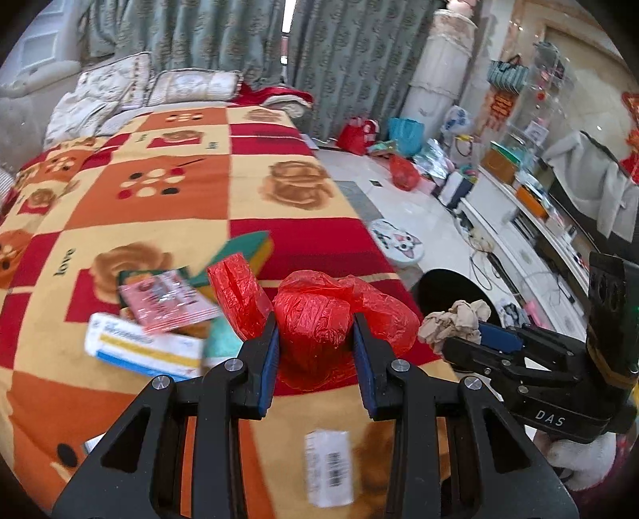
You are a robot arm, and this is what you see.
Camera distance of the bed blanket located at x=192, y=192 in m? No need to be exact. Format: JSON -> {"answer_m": 0.39}
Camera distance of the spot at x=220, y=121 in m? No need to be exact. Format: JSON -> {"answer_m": 0.70}
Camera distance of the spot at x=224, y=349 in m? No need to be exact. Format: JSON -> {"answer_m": 0.20}
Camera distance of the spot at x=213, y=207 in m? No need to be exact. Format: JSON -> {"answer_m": 0.38}
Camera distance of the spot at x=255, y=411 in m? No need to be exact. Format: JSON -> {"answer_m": 0.07}
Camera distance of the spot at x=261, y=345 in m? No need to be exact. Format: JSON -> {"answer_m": 0.09}
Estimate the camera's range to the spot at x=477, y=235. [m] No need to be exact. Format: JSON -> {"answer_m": 1.51}
